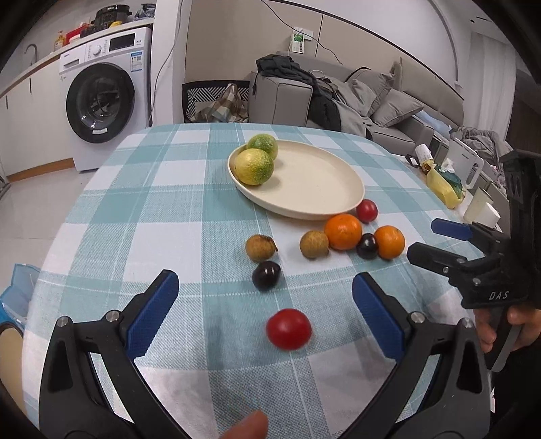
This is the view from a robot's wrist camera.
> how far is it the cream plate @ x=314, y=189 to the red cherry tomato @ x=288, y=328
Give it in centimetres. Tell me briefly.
Just about 20.2 cm.
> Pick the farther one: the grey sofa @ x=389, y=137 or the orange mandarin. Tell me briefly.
The grey sofa is more distant.
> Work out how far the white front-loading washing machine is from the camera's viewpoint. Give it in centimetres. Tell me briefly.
Somewhere near 75.6 cm.
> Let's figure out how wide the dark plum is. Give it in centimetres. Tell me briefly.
It's about 2.0 cm across.
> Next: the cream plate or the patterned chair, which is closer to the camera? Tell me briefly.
The cream plate is nearer.
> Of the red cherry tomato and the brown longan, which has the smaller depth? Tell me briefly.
The red cherry tomato is closer to the camera.
